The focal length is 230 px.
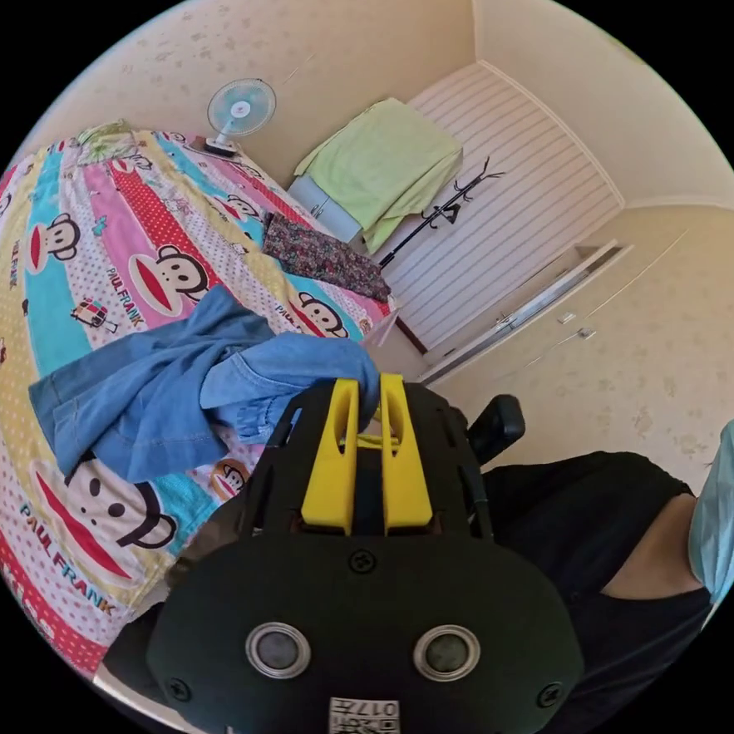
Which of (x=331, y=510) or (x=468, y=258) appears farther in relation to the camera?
(x=468, y=258)

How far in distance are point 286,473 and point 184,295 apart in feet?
1.67

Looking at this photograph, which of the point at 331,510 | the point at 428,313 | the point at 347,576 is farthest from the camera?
the point at 428,313

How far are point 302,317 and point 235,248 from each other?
11.58 inches

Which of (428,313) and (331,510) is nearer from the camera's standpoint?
(331,510)

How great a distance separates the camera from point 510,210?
5.376 ft

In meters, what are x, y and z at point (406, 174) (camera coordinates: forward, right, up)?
(1.530, 0.310, 1.570)

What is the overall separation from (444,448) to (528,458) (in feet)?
2.82

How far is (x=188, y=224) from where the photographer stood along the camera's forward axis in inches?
18.73

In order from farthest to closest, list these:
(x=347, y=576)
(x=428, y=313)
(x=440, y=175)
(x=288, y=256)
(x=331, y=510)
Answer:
(x=428, y=313) > (x=440, y=175) > (x=288, y=256) > (x=331, y=510) > (x=347, y=576)

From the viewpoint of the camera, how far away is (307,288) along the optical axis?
28.18 inches

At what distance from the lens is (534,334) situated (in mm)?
1228

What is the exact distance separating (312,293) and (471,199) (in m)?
1.95

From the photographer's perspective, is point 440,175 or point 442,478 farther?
point 440,175

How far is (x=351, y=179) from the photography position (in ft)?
5.26

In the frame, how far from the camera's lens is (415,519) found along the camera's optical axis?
2.29 inches

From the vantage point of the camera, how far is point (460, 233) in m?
1.89

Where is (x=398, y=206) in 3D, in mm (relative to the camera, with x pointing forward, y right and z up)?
(1715, 256, 1359)

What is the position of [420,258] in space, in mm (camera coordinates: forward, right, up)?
(2106, 507, 1049)

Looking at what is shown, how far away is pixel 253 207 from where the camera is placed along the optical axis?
0.75 meters

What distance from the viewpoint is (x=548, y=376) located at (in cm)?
89.2

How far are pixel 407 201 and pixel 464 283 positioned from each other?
0.94m

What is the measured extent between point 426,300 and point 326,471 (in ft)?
7.97
